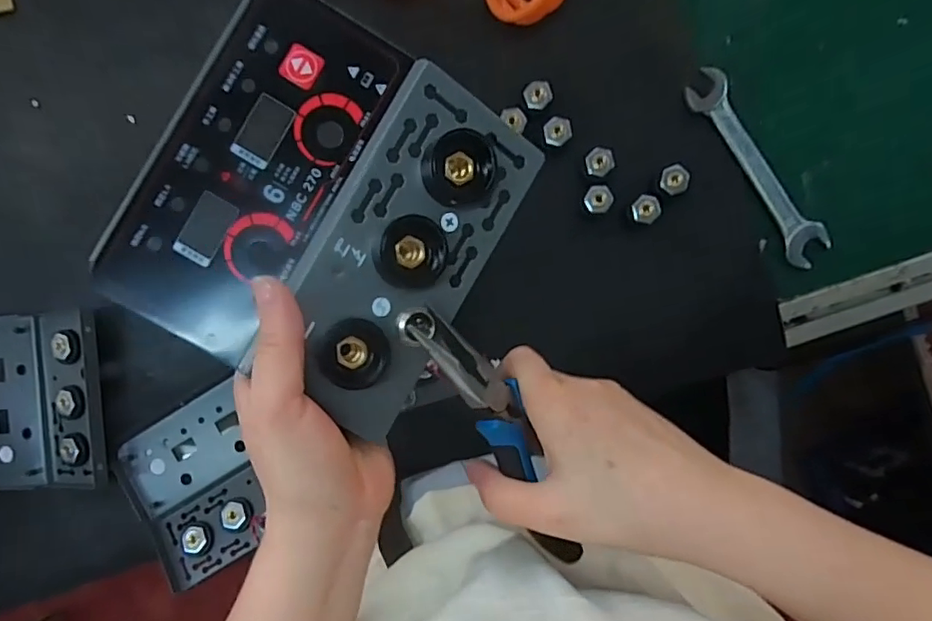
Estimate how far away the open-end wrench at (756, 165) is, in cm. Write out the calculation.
Edges: (694, 81), (811, 263)
True span across the view ≈ 19.3 cm
Span in the image = √((811 - 694)² + (263 - 81)²) = 216 px
Focal length ≈ 560 px
Distance from the camera = focal length × true span / span in the image = 560 × 19.3 / 216 = 50.0 cm
